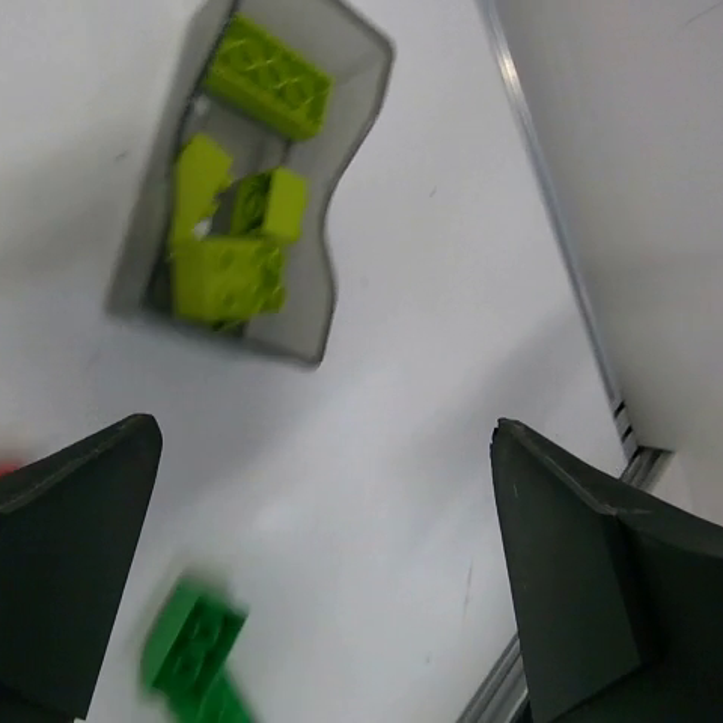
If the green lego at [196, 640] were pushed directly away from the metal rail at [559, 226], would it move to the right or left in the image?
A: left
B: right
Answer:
A
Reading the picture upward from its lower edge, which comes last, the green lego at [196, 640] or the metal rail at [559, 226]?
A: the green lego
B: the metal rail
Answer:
B
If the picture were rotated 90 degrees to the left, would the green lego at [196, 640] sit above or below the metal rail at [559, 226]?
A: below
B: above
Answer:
A
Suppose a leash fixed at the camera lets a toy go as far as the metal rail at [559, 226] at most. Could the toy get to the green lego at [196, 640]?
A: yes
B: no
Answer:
A
